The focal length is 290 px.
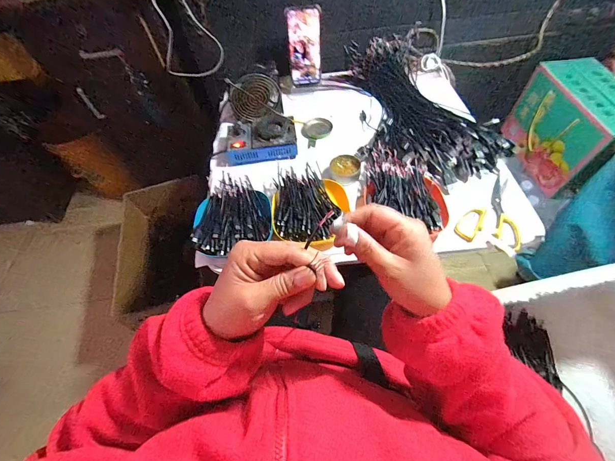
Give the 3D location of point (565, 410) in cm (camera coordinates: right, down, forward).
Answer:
(25.0, 17.5, 28.2)

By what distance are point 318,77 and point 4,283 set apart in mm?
1414

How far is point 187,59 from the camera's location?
0.758m

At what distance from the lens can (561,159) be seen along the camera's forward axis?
812 millimetres

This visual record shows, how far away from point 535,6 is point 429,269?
87.7 cm

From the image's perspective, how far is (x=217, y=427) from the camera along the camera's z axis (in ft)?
0.858

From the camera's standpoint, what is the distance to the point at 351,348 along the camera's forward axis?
434 mm

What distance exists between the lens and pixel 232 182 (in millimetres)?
553

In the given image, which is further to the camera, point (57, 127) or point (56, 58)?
point (57, 127)

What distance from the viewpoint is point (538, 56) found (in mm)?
842

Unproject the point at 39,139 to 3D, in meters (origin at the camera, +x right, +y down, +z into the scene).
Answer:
(-0.955, -0.324, 1.033)

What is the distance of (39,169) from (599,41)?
6.265ft

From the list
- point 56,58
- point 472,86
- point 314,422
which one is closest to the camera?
point 314,422

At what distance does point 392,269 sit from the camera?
264mm

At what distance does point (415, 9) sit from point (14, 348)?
1804mm

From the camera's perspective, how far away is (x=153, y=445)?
24.1cm

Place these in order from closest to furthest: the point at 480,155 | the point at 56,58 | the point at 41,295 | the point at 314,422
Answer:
the point at 314,422 < the point at 480,155 < the point at 56,58 < the point at 41,295

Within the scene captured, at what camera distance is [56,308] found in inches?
48.81

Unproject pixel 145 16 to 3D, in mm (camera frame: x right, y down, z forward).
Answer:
(-379, -499, 681)

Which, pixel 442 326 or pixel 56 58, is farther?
pixel 56 58

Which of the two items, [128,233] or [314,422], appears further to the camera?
[128,233]

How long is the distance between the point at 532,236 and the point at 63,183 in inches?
65.08

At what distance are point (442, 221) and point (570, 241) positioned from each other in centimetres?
45.5
